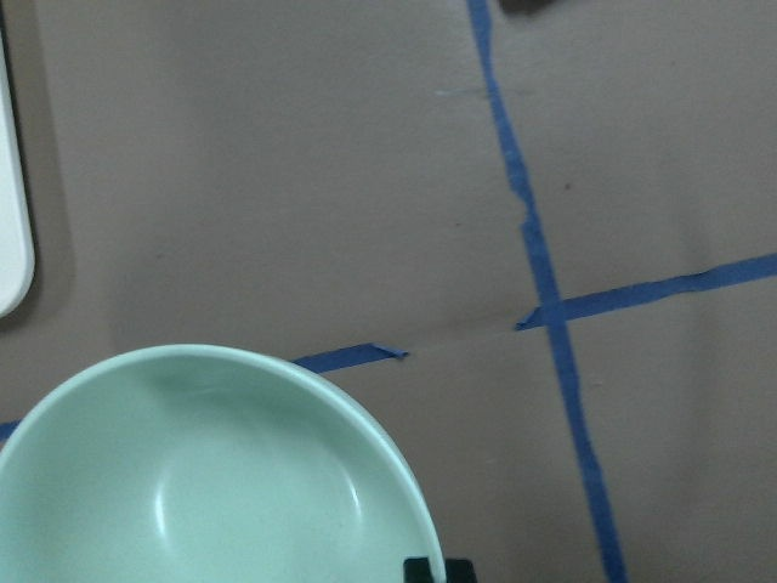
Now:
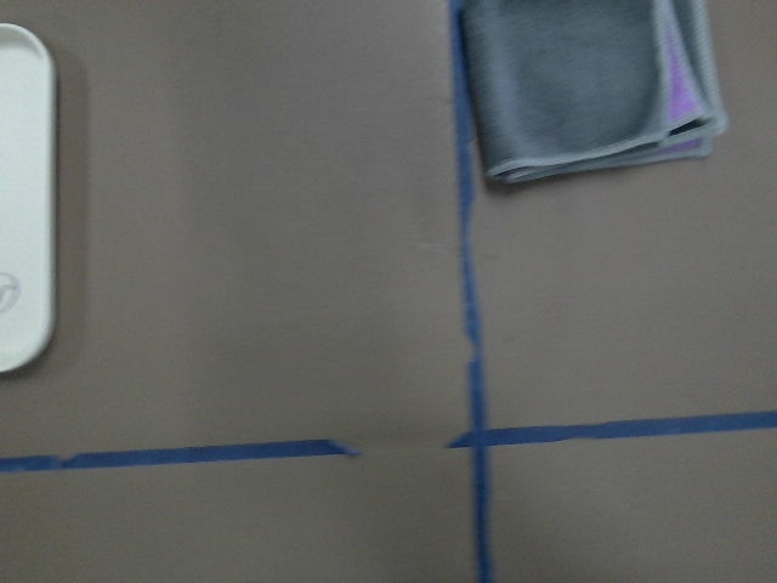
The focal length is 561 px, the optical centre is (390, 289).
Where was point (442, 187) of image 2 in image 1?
[451, 21]
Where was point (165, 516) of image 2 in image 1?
hidden
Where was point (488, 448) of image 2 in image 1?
[569, 323]
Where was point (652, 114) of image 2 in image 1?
out of view
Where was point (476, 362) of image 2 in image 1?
[531, 222]
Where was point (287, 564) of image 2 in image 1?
hidden
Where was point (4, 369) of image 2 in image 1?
out of view
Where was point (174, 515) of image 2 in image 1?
hidden
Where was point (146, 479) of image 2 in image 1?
hidden
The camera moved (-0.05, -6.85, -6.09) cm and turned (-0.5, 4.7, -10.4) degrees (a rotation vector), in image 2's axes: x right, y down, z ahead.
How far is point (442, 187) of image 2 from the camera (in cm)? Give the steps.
Match in image 1: (451, 21)
Lens distortion: small
With the camera's turn undone = (451, 21) rotated by (0.5, -4.7, 10.4) degrees = (453, 29)
Disparity in y = 29 - 187 = -158 px
Pixels from centre = 29 - 289 = -260 px
Depth = (focal length * move down - pixels from centre * move ahead) / disparity = (561 * (-6.85) - (-260) * (-6.09)) / (-158) = (-3842.85 - 1583.4) / (-158) = -5426.25 / (-158) = 34.3 cm
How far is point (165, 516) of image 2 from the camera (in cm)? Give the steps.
Match in image 1: hidden, so can't triangulate
Depth ~ 35.4 cm
